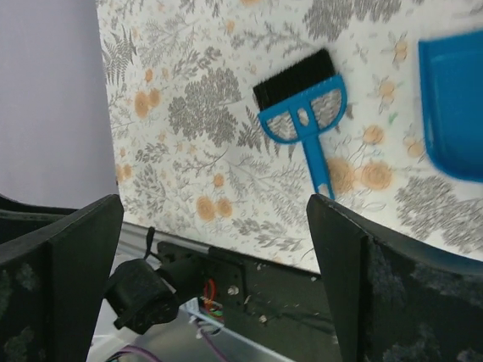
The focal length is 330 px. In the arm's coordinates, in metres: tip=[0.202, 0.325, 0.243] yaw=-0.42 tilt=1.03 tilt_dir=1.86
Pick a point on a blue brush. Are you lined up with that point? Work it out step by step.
Blue brush: at (308, 91)
Where the gripper would land if it went straight down: (398, 153)
Error right in the picture ≈ -0.091 m
Error up in the picture ≈ 0.059 m
Picture right, in the arm's axes = (cos(yaw), sin(yaw)) = (cos(-0.42), sin(-0.42)) = (0.913, -0.408)
Picture up, in the arm's axes = (-sin(yaw), cos(yaw)) = (0.408, 0.913)
Move = error right · picture right + error up · picture up = -0.091 · (0.913, -0.408) + 0.059 · (0.408, 0.913) = (-0.059, 0.091) m
New position = tip + move = (0.202, 0.325) + (-0.059, 0.091) = (0.143, 0.416) m
Length of the move = √((-0.059)² + 0.091²) = 0.108 m
Lined up (within 0.02 m)? 0.108 ≥ 0.02, so no
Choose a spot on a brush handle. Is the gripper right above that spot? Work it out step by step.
Brush handle: at (317, 164)
Where the gripper would land if it went straight down: (398, 153)
Error right in the picture ≈ -0.075 m
Error up in the picture ≈ -0.018 m
Picture right, in the arm's axes = (cos(yaw), sin(yaw)) = (cos(-0.42), sin(-0.42)) = (0.913, -0.408)
Picture up, in the arm's axes = (-sin(yaw), cos(yaw)) = (0.408, 0.913)
Move = error right · picture right + error up · picture up = -0.075 · (0.913, -0.408) + (-0.018) · (0.408, 0.913) = (-0.076, 0.014) m
New position = tip + move = (0.202, 0.325) + (-0.076, 0.014) = (0.126, 0.339) m
Length of the move = √((-0.076)² + 0.014²) = 0.077 m
Lined up (within 0.02 m)? 0.077 ≥ 0.02, so no
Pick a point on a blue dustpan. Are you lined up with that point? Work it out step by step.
Blue dustpan: at (451, 60)
Where the gripper would land if it went straight down: (398, 153)
Error right in the picture ≈ 0.035 m
Error up in the picture ≈ 0.079 m
Picture right, in the arm's axes = (cos(yaw), sin(yaw)) = (cos(-0.42), sin(-0.42)) = (0.913, -0.408)
Picture up, in the arm's axes = (-sin(yaw), cos(yaw)) = (0.408, 0.913)
Move = error right · picture right + error up · picture up = 0.035 · (0.913, -0.408) + 0.079 · (0.408, 0.913) = (0.064, 0.058) m
New position = tip + move = (0.202, 0.325) + (0.064, 0.058) = (0.266, 0.383) m
Length of the move = √(0.064² + 0.058²) = 0.086 m
Lined up (within 0.02 m)? 0.086 ≥ 0.02, so no
